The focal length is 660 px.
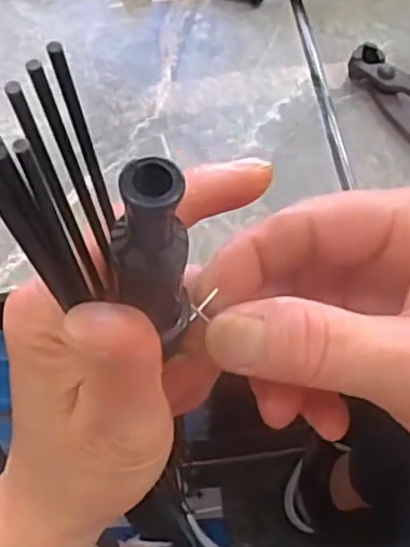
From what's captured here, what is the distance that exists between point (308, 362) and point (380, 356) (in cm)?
1.9

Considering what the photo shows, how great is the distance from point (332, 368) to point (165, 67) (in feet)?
1.124

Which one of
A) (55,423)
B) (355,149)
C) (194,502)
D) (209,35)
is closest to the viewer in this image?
(55,423)

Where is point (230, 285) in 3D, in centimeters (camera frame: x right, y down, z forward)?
(0.8, 0.4, 19.8)

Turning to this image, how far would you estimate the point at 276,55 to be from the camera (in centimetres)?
47.3

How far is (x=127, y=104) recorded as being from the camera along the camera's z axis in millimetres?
453

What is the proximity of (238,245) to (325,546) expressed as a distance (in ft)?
2.974

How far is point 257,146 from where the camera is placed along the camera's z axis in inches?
17.27

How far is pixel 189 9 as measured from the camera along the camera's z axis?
496 mm

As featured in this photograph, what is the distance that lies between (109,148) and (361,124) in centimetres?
16.6

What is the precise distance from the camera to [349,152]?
0.434 m

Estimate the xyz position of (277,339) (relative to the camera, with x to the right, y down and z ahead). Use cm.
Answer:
(2.0, 1.8, 17.8)

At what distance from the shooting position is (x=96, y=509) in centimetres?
20.7

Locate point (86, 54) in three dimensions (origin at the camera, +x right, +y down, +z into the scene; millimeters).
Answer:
(-84, -154, 479)

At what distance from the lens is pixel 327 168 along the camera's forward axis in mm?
428

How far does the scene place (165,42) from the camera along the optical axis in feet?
1.570

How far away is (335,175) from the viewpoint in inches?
16.71

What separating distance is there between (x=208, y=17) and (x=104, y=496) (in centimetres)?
38.5

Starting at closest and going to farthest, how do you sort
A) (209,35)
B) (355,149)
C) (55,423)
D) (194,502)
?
(55,423), (355,149), (209,35), (194,502)

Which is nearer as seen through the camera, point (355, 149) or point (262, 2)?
point (355, 149)

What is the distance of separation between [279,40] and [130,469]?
37.0cm

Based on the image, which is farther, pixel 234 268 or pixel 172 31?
pixel 172 31
